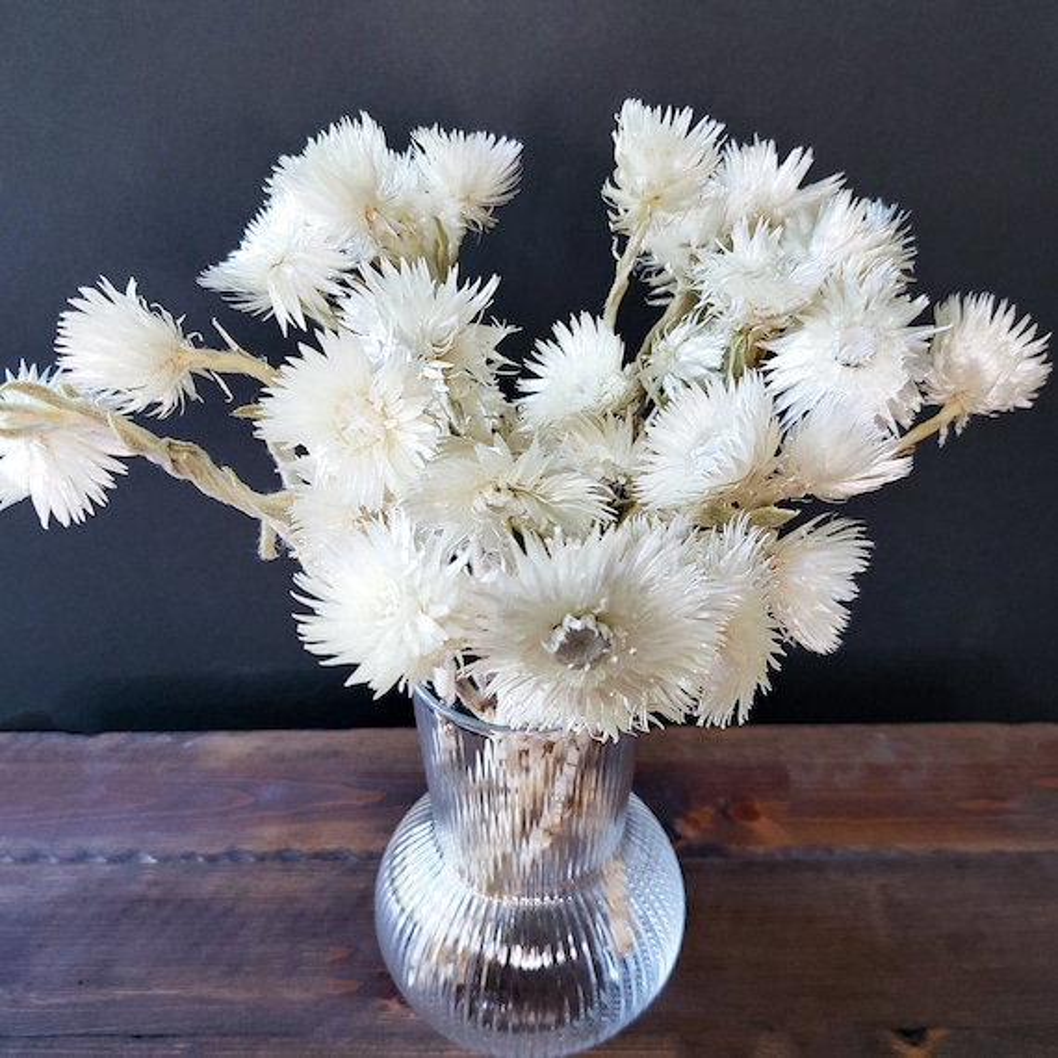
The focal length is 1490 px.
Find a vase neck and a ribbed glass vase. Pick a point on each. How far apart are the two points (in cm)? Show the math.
Vase neck: pixel (522, 800), depth ≈ 50.8 cm
Ribbed glass vase: pixel (528, 890), depth ≈ 53.3 cm
Offset in the image plane ≈ 3.7 cm
Depth offset = 53.3 - 50.8 = 2.5 cm
Straight-line distance = √(offset in the image plane² + depth offset²) = √(3.7² + 2.5²) = 4.5 cm
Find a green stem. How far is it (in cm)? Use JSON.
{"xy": [622, 275], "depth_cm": 48.4}
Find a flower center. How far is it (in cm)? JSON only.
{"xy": [580, 641], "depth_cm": 38.6}
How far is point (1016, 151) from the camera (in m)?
0.634
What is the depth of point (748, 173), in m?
0.483
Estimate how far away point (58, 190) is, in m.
0.622
